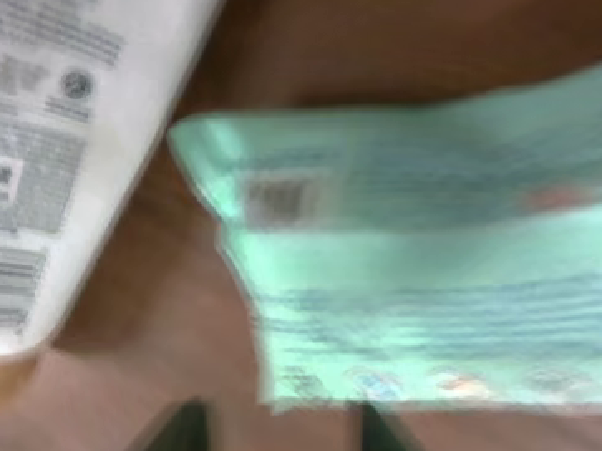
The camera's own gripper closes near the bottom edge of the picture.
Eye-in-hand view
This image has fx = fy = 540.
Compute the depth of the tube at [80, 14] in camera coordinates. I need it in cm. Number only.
12.7
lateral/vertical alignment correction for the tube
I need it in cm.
4.5 to the left, 6.6 up
